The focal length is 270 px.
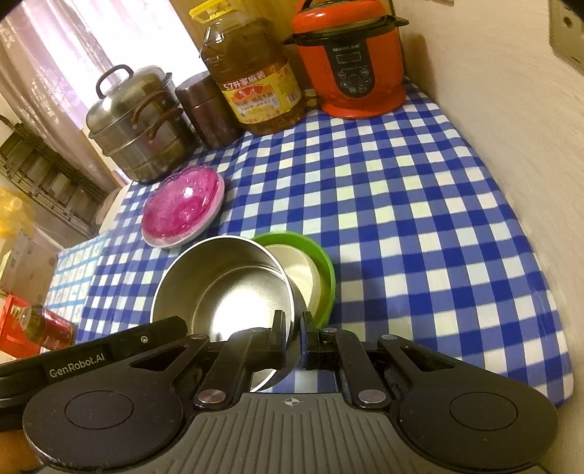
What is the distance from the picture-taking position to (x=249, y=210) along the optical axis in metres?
0.479

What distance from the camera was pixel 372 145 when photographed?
1.531ft

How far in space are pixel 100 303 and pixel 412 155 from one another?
0.700m

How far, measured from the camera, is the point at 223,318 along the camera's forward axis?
196mm

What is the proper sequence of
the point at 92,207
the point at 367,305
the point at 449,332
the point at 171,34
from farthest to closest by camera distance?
the point at 92,207
the point at 171,34
the point at 367,305
the point at 449,332

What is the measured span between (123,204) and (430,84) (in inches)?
34.14

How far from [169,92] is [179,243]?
1.325 ft

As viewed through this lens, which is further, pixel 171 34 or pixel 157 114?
pixel 171 34

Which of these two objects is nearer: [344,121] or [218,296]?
[218,296]

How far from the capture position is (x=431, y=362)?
72 millimetres

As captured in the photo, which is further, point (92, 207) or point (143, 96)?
point (92, 207)

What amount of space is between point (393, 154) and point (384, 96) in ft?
0.513

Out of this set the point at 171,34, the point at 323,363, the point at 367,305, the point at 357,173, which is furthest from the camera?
the point at 171,34

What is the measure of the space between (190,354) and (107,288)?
0.578 m

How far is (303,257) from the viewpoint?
0.285 metres

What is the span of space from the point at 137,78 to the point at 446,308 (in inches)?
30.67

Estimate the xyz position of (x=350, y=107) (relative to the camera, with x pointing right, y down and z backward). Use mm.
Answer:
(126, -307, -511)

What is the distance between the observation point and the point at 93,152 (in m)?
1.665

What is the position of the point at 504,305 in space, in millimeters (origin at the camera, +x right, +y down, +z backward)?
(255, 64, -248)

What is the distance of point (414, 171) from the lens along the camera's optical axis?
402 millimetres

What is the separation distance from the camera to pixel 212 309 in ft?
0.652

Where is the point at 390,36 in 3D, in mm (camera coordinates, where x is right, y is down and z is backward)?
(185, -405, -368)

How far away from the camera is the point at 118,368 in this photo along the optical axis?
2.38 inches
